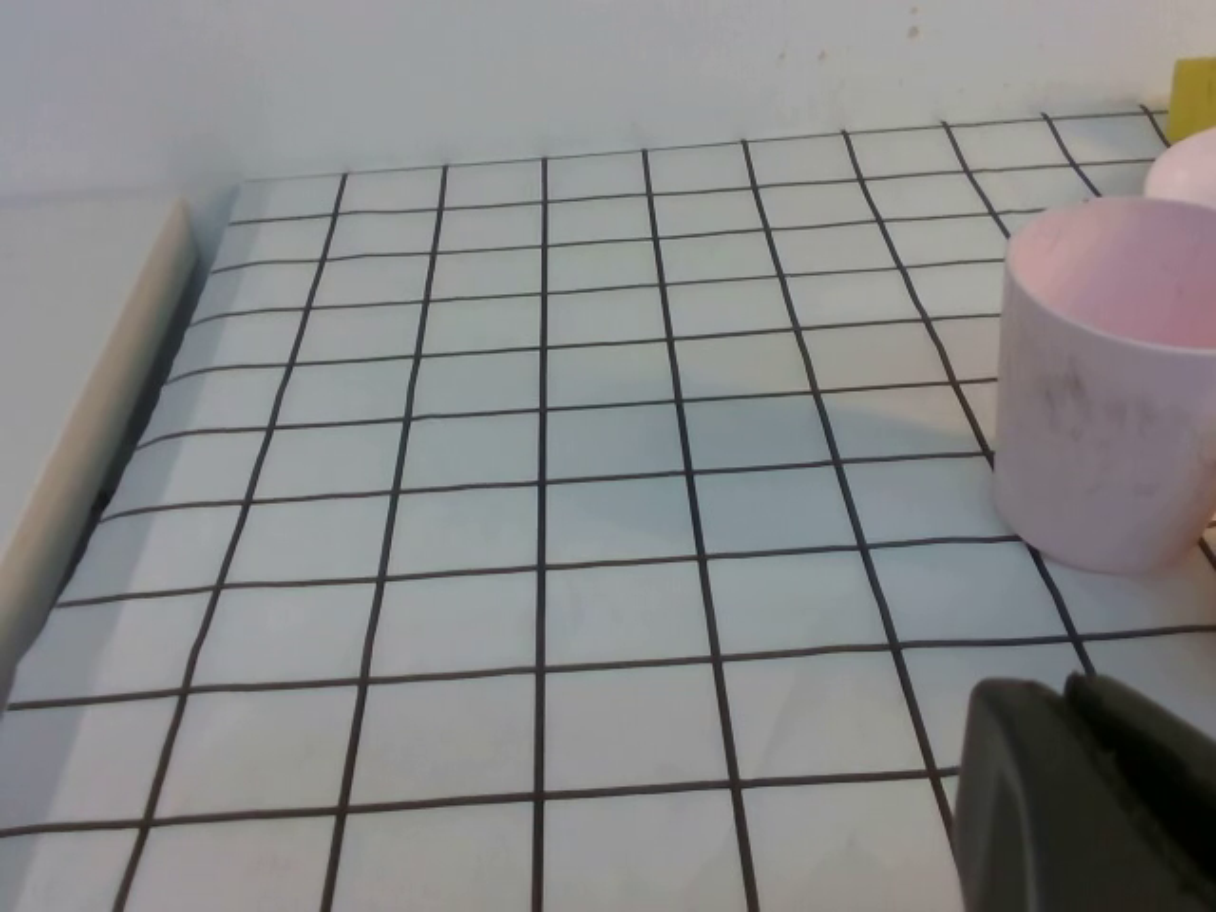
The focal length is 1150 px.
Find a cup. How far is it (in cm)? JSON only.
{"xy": [1112, 380], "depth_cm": 30.2}
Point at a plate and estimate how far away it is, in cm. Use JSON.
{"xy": [1188, 170], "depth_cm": 49.3}
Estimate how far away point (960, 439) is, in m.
0.40
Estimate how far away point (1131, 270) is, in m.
0.34
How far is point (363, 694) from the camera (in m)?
0.34
